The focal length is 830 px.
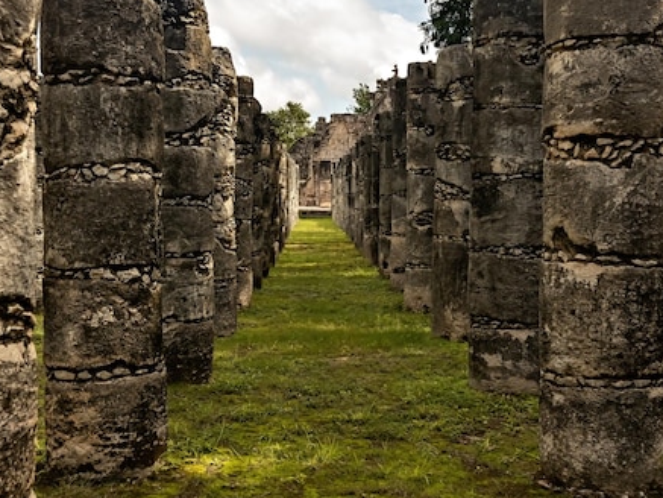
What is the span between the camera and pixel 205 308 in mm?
9059

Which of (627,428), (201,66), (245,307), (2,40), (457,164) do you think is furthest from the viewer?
(245,307)

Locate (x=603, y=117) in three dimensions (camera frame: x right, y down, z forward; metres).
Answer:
(1.82, -0.88, 5.63)

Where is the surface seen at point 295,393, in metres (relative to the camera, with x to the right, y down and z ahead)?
(-0.37, 1.46, 8.43)

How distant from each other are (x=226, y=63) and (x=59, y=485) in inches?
290

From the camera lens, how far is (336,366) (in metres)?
9.78

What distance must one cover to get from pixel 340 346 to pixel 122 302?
534 cm

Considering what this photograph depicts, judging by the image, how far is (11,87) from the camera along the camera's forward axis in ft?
9.69

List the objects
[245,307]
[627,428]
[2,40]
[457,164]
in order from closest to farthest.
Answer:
[2,40] < [627,428] < [457,164] < [245,307]

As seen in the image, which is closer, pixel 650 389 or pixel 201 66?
pixel 650 389

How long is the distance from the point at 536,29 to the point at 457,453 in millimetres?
4398

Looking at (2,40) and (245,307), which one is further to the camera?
(245,307)

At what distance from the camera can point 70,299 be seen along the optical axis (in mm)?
5868

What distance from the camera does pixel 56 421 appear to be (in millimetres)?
5909

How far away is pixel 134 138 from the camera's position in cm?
598

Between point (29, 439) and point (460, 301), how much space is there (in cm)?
849

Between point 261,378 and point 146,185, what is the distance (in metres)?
3.59

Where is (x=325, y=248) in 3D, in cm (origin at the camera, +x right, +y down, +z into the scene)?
(-20, -3, 2687)

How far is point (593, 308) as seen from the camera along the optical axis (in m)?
5.68

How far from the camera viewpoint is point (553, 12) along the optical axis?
5957mm

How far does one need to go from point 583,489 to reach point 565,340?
992 mm

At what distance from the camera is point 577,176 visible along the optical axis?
5.72 metres

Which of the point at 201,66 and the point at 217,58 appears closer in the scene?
the point at 201,66
